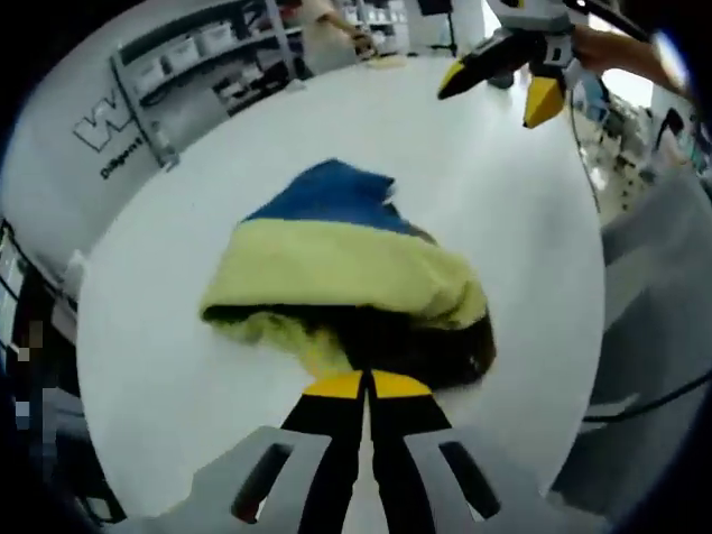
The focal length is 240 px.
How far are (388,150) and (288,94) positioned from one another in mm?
798

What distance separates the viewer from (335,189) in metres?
0.243

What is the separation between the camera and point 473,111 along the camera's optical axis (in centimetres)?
40.0

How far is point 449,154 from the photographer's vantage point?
0.298 meters

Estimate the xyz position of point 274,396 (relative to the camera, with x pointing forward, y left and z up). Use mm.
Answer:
(156, 63, -98)

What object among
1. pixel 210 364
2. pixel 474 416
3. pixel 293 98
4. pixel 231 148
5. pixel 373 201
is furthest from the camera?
pixel 293 98

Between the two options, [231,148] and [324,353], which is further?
[231,148]

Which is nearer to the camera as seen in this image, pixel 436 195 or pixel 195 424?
pixel 195 424

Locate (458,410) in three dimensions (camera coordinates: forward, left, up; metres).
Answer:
(0.129, -0.068, -0.096)

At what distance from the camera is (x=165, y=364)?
7.15 inches

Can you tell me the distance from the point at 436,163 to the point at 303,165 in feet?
0.648

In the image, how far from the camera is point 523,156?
0.916ft

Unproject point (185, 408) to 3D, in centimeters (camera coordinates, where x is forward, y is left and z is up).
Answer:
(15.2, 16.2, -13.3)

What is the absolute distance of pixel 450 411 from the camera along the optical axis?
13.0 centimetres

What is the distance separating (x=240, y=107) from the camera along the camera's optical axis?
63.98 inches

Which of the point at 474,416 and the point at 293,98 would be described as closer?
the point at 474,416

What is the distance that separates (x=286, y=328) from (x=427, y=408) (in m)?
0.131

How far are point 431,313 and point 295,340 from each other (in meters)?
0.102

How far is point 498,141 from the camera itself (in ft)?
1.017

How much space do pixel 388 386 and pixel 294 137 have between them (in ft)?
1.574

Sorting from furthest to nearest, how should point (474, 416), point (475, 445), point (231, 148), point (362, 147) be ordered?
point (231, 148)
point (362, 147)
point (474, 416)
point (475, 445)

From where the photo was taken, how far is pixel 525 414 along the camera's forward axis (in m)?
0.113

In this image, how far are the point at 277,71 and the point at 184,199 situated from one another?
2.390m
